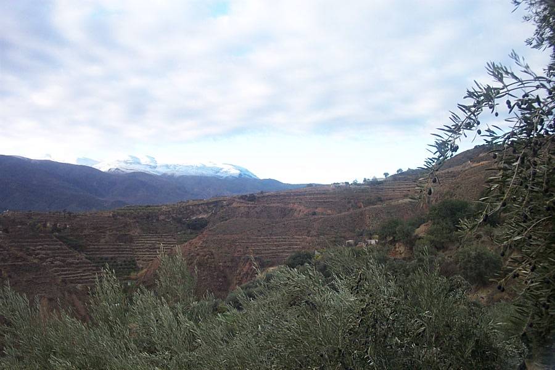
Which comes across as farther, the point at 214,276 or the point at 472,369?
the point at 214,276

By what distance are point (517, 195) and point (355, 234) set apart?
26557 millimetres

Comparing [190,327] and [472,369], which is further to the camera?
[190,327]

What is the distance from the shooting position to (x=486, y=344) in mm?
3152

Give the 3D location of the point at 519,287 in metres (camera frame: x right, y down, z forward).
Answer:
(1.83, 0.78, 2.66)

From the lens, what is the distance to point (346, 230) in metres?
30.7

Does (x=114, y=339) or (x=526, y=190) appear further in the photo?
(x=114, y=339)

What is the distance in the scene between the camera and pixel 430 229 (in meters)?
18.7

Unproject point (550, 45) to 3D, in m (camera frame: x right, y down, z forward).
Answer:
(1.78, -0.91, 2.30)

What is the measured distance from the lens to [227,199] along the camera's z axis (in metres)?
46.9

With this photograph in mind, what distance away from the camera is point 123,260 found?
2884cm

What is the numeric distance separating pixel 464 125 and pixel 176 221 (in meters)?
39.4

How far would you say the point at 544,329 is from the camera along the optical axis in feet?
7.29

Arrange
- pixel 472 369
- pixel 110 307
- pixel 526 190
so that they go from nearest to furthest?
pixel 526 190 < pixel 472 369 < pixel 110 307

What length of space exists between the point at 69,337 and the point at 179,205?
131 ft

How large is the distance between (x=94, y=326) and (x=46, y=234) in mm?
27323

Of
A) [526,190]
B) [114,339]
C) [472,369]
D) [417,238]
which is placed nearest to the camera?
[526,190]

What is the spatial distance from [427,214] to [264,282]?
1857 cm

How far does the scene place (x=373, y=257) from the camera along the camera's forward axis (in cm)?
412

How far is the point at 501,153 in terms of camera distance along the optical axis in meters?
2.06

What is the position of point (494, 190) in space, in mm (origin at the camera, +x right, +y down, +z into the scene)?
(1430, 39, 2322)

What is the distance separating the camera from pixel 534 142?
6.06 feet

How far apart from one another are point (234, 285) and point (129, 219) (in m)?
16.8
